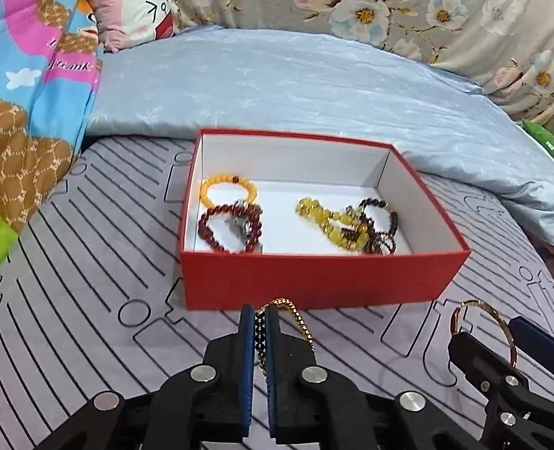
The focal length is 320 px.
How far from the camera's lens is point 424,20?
89.1 cm

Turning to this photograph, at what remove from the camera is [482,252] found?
1.078 feet

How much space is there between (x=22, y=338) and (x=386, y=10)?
1.270 meters

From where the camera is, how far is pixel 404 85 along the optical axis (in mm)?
783

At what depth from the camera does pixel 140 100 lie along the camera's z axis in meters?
0.424

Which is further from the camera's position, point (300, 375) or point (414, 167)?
point (414, 167)

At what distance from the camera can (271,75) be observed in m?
0.597

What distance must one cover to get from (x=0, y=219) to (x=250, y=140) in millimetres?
313

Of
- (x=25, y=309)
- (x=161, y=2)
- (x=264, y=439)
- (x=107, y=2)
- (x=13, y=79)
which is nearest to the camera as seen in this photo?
(x=264, y=439)

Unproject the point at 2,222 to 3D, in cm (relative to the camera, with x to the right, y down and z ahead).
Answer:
(-32.1, -0.5, 26.5)

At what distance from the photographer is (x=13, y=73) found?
0.308 metres

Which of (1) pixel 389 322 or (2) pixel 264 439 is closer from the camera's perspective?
(2) pixel 264 439

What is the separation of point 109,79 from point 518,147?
1.013 meters

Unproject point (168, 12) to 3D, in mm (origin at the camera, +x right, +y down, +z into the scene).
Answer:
(-350, -717, 831)

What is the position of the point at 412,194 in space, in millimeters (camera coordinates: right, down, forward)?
(146, -33, 316)

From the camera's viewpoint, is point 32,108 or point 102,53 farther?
point 102,53

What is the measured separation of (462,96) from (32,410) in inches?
49.89

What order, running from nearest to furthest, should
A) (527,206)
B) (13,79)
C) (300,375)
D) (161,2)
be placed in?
(300,375)
(13,79)
(527,206)
(161,2)

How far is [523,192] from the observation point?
0.458 m

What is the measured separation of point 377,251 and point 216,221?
0.522ft

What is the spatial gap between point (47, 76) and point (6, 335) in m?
0.439

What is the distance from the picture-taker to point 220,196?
1.092 feet

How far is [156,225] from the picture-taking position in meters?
0.287
